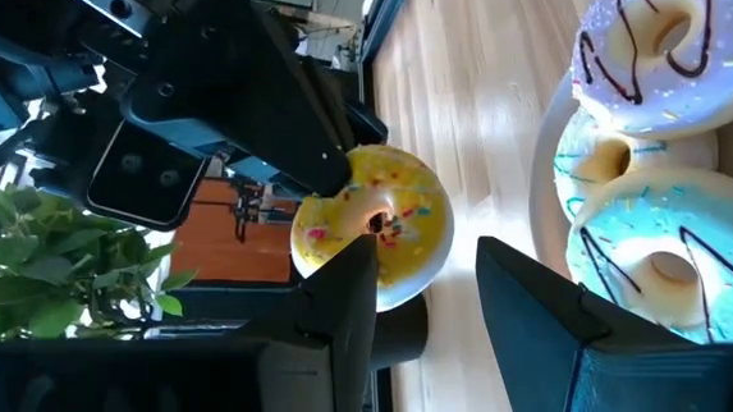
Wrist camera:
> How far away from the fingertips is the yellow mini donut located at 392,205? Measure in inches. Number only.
0.9
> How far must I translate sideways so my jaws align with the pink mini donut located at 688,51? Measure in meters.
0.096 to the right
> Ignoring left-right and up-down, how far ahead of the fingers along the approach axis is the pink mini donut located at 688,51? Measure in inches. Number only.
2.4
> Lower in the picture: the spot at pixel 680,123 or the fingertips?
the fingertips
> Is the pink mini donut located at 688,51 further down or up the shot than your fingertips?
up
